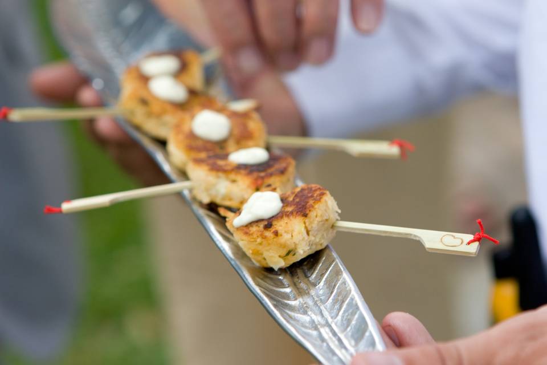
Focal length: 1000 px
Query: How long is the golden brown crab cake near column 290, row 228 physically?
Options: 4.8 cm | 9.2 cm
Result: 4.8 cm
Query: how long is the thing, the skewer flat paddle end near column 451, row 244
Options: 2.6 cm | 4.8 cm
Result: 2.6 cm
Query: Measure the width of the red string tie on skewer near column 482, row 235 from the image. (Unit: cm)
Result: 1.1 cm
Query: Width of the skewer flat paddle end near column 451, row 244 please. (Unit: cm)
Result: 0.9 cm
